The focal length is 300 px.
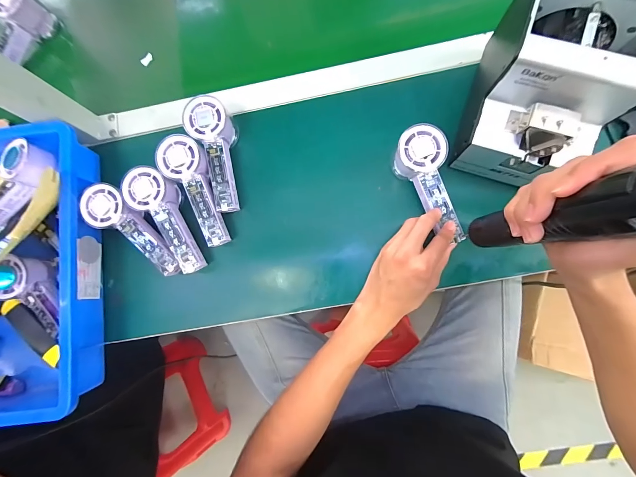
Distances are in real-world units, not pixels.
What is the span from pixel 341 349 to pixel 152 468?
1.973ft

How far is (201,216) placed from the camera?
1.301 ft

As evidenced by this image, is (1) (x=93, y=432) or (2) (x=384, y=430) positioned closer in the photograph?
(2) (x=384, y=430)

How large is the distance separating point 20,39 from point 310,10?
588 mm

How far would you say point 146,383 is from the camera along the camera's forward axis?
631 millimetres

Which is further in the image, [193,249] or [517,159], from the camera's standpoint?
[193,249]

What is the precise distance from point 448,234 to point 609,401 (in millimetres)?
211

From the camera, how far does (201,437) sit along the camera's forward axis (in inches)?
39.91

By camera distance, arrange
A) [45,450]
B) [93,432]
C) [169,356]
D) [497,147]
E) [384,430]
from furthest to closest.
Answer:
1. [169,356]
2. [93,432]
3. [45,450]
4. [384,430]
5. [497,147]

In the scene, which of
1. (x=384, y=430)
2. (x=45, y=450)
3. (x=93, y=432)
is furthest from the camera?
(x=93, y=432)

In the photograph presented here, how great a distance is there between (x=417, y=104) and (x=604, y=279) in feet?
1.002

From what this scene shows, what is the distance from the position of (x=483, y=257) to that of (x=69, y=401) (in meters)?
0.538

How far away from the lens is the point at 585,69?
0.265 metres

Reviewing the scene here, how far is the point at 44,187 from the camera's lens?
0.363 meters

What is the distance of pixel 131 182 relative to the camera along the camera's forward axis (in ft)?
1.253

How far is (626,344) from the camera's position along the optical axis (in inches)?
9.51

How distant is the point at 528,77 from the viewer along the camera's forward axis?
0.288 meters

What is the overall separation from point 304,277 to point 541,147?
313 millimetres

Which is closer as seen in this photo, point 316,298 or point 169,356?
point 316,298

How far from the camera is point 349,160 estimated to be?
0.444 m

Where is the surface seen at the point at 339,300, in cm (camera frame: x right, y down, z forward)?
(2.9, 8.3, 40.3)

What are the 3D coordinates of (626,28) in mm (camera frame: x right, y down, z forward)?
(310, -211, 300)

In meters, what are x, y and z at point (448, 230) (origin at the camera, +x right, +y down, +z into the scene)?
(0.156, -0.009, 0.357)
